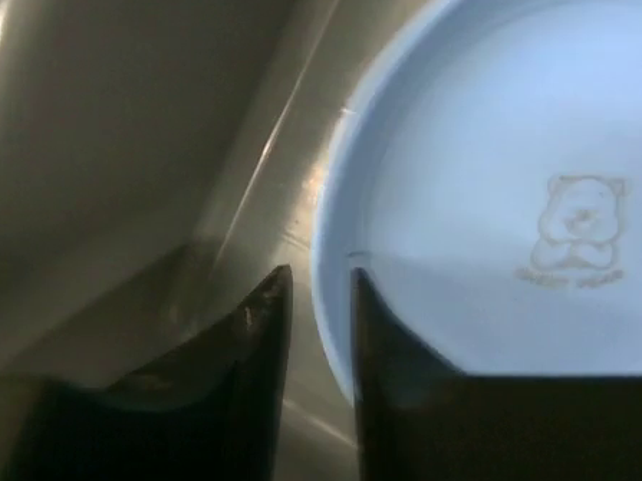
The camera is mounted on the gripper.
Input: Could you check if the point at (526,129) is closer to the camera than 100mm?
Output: No.
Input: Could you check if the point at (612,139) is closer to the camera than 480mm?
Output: Yes.
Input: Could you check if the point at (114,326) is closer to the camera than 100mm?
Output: No.
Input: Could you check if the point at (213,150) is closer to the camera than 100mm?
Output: No.
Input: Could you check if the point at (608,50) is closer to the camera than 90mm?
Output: No.
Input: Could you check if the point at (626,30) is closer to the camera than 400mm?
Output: Yes.
